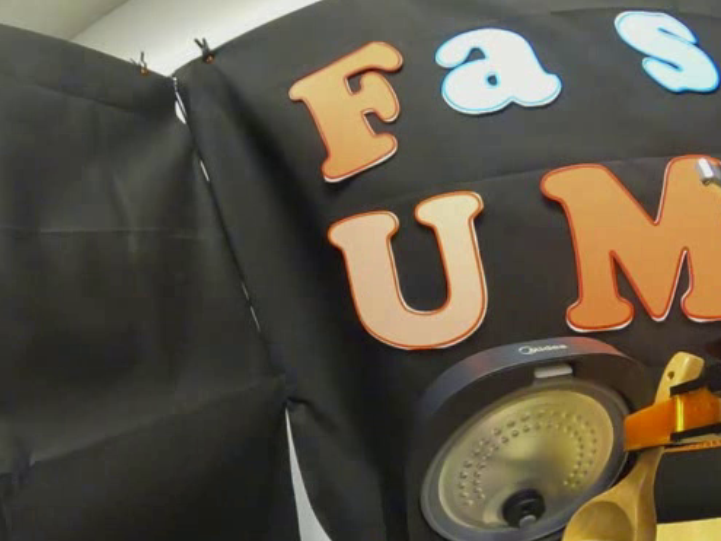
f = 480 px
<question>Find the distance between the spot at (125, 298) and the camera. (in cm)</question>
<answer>75.2 centimetres</answer>
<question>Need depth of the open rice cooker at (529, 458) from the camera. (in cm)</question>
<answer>38.7 centimetres</answer>
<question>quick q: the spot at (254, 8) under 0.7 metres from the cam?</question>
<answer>nope</answer>
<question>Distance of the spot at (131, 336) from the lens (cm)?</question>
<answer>73.2 centimetres</answer>
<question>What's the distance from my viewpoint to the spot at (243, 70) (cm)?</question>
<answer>115.4 centimetres</answer>
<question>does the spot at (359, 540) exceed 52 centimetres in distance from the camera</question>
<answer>yep</answer>
